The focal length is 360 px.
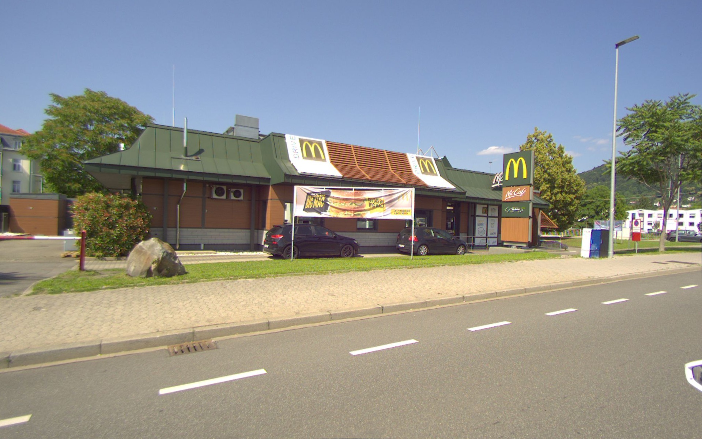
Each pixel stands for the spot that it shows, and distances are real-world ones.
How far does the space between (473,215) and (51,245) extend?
24747 millimetres

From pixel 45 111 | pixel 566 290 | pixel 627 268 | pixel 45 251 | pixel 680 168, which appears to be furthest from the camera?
pixel 45 111

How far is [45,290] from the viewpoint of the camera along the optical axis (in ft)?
20.3

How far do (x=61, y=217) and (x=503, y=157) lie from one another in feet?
105

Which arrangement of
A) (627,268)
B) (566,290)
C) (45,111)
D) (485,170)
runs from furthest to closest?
(45,111), (485,170), (627,268), (566,290)

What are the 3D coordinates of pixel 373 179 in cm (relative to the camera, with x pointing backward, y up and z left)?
(-1709, 195, -96)

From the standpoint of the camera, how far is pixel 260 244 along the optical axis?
1744cm

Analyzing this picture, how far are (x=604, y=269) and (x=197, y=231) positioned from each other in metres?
15.9

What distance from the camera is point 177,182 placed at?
631 inches

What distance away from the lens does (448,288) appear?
7.71 meters

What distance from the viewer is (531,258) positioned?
41.8ft

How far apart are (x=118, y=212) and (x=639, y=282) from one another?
55.7 feet

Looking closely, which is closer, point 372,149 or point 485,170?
point 372,149

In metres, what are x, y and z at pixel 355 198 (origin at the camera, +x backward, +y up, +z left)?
(-12.16, 0.77, -0.07)

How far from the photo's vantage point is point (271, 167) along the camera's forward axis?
52.6 feet

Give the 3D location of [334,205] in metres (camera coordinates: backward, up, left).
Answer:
(-12.20, 0.53, 0.64)

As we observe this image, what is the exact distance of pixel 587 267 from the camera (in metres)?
11.2

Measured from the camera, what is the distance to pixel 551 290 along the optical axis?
823 cm

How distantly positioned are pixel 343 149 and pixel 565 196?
32.4 m

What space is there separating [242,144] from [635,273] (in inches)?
636

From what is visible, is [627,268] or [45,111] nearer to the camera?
[627,268]

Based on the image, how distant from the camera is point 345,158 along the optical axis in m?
17.8

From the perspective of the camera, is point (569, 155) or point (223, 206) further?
point (569, 155)
